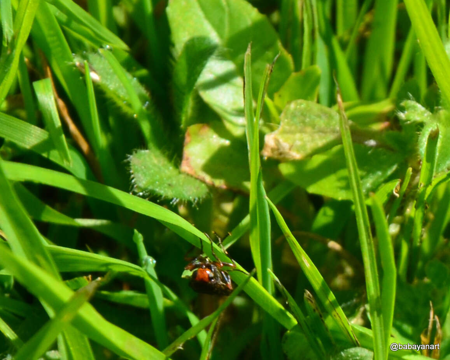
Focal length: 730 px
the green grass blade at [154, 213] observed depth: 14.5 centimeters
